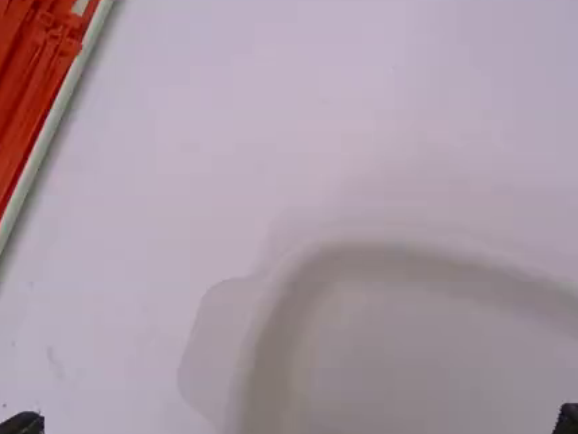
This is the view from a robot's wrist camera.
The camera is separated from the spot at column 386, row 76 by 11.7 inches.
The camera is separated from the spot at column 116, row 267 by 11.1 inches.
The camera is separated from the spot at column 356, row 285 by 10.4 inches.
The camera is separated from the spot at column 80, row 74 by 12.3 inches.
